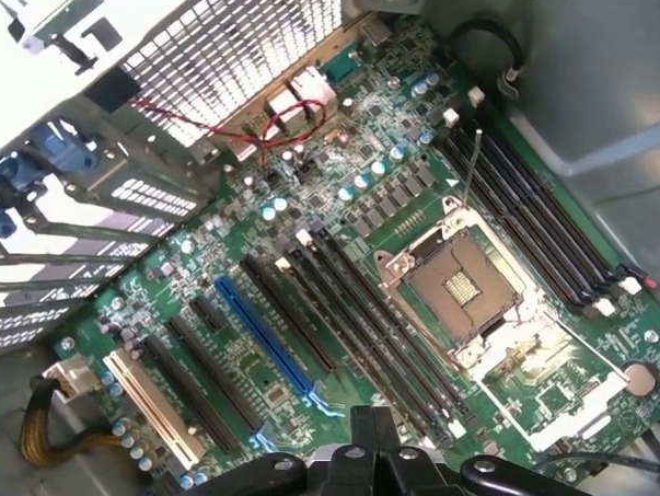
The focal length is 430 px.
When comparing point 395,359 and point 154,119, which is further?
point 395,359

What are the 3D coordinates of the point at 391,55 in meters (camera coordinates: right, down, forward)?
(0.040, -0.126, 0.283)

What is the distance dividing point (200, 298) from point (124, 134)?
0.388 feet

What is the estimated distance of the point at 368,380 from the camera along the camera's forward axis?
10.82 inches

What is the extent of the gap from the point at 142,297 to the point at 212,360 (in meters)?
0.06

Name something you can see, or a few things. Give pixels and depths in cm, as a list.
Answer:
- green motherboard (251,367): 27.8 cm

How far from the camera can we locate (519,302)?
26.9 centimetres

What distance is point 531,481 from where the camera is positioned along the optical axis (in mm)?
92

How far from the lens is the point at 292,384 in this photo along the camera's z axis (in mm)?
267

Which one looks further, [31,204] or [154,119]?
[154,119]

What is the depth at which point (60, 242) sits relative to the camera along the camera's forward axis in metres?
0.20

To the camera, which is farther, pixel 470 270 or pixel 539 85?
pixel 470 270

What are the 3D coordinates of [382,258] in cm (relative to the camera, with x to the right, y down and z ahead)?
(3.4, 0.7, 27.9)

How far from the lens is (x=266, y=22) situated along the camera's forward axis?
0.640ft

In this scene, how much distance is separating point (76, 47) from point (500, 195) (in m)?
0.23

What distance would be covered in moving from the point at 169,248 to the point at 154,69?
138mm

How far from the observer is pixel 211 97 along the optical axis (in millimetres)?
219

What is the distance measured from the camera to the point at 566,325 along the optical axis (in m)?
0.27
